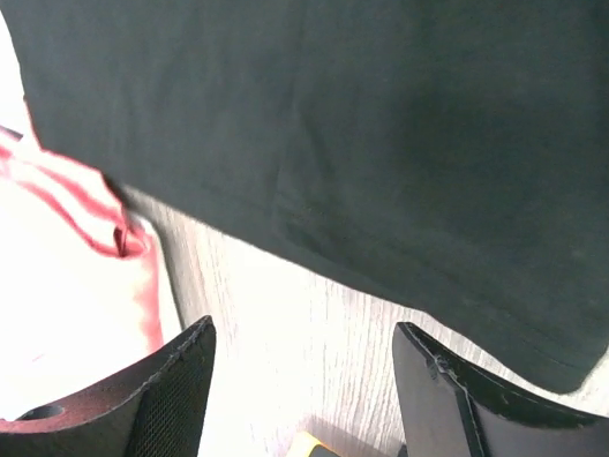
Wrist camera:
Operator: Can you confirm the black cloth at pixel (465, 154) lies to the right of the end effector? Return JSON.
Robot: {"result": true}
Operator: The black cloth at pixel (465, 154) — depth? In millimeters, please. A rough figure will do. Return JSON.
Robot: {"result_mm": 158}
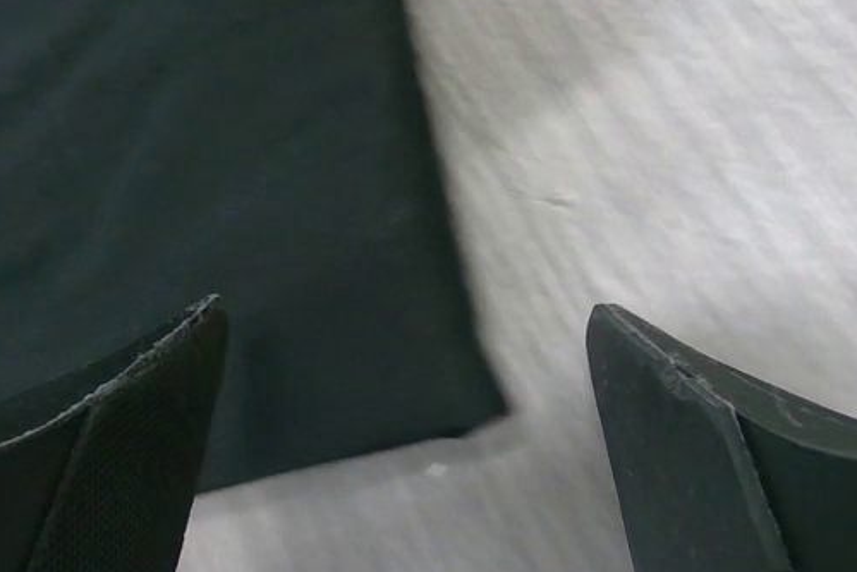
Operator: Can you confirm the black cloth at pixel (153, 107) lies to the right of the end effector? Return JSON.
Robot: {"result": false}
Operator: The black cloth at pixel (153, 107) — depth? In millimeters, please. A rough figure will do. Return JSON.
Robot: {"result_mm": 208}
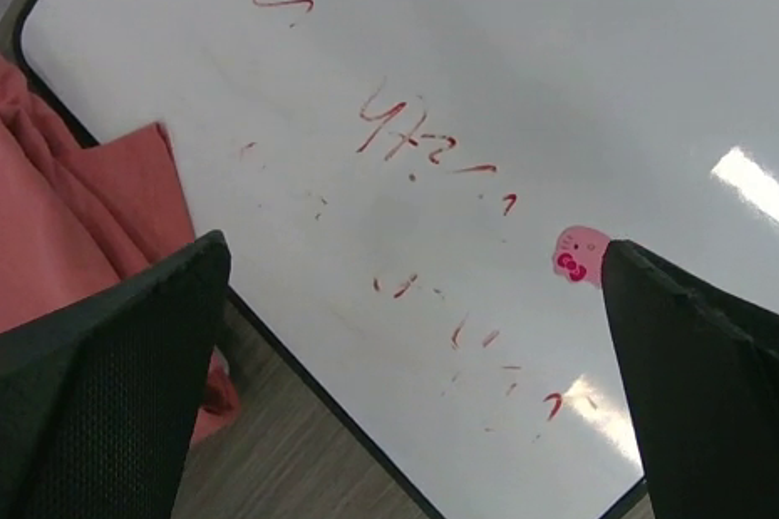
Operator: Can you confirm the white board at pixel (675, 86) lies to the right of the end effector? Return JSON.
Robot: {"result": true}
Operator: The white board — depth? In millimeters, please. A rough figure will do. Return JSON.
Robot: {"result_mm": 275}
